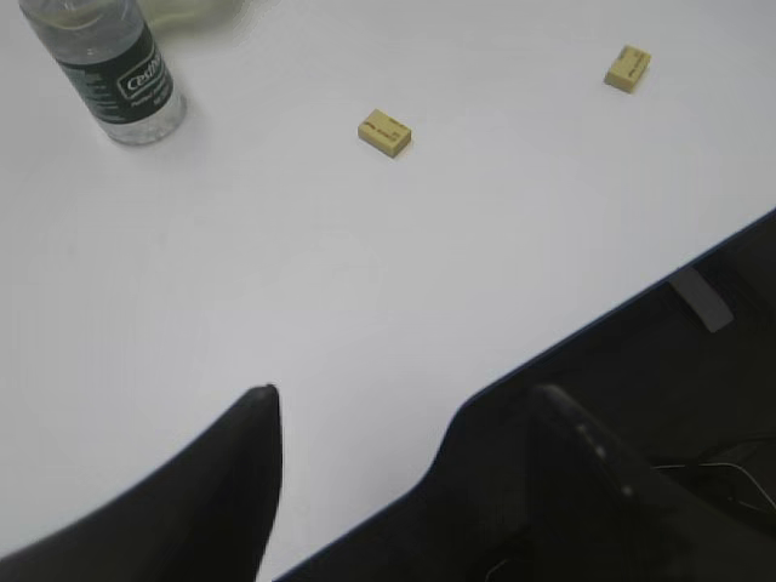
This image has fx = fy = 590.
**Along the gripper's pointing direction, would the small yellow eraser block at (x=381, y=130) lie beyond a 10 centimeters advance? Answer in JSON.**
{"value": true}

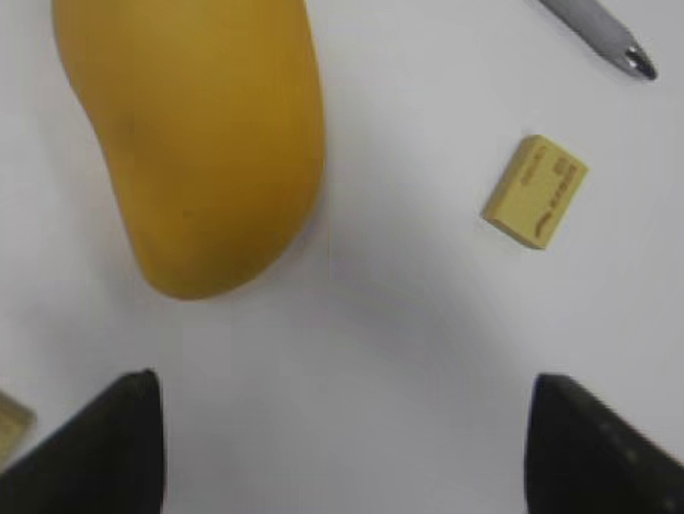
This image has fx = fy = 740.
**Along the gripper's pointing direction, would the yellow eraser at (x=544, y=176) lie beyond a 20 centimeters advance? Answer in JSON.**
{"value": false}

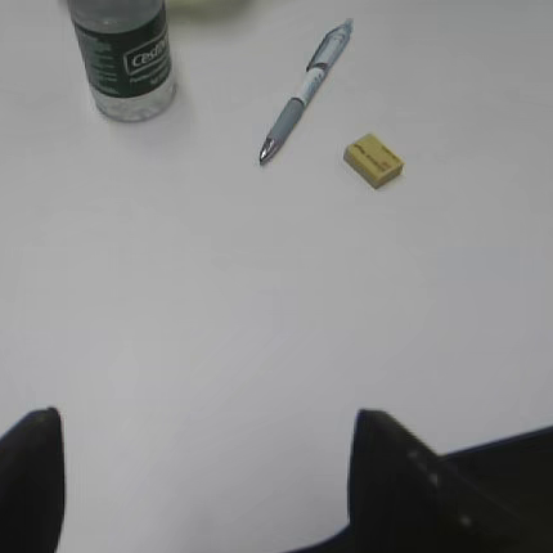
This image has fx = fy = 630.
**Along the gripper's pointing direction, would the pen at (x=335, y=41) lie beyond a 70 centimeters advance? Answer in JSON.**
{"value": false}

